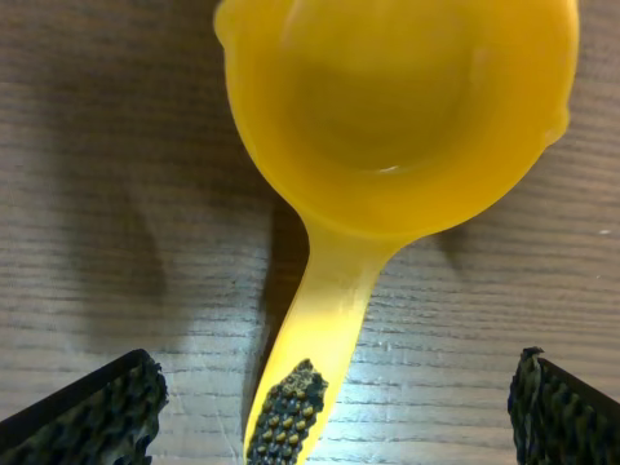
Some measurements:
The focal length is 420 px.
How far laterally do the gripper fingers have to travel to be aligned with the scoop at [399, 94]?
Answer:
It comes to 0.6 in right.
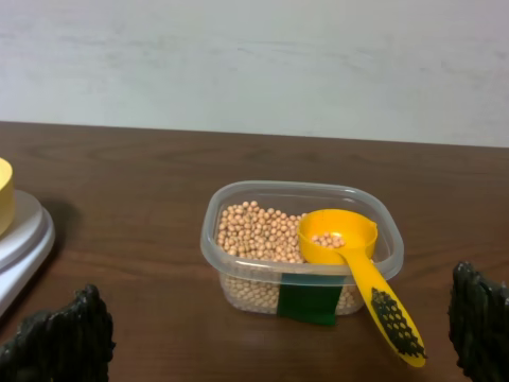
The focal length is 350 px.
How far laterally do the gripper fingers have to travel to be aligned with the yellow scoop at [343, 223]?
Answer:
It comes to 2.6 in right.
